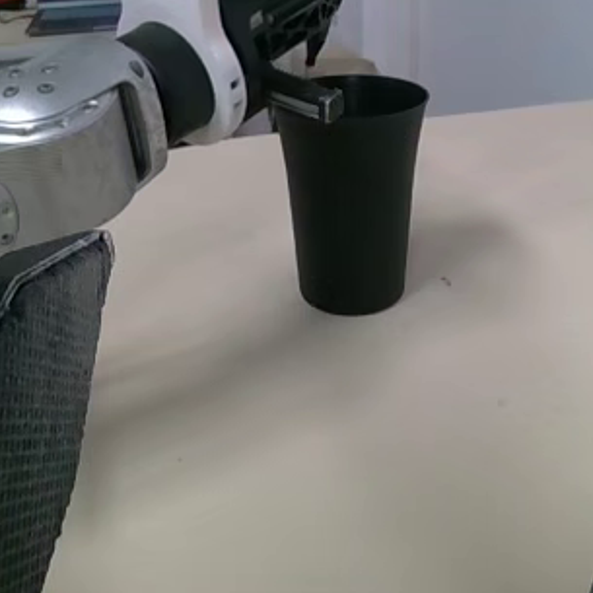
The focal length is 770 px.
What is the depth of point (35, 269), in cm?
7.9
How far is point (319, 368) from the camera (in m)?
0.369
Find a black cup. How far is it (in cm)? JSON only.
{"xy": [352, 195], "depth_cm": 37.4}
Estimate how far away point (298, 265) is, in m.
0.417
